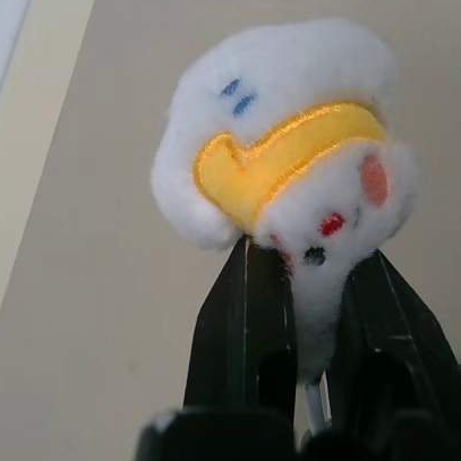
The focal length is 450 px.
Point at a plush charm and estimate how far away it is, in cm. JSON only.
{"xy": [282, 142], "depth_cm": 7.1}
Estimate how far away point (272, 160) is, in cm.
7.0
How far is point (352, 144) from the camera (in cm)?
7.0
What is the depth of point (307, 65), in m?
0.075
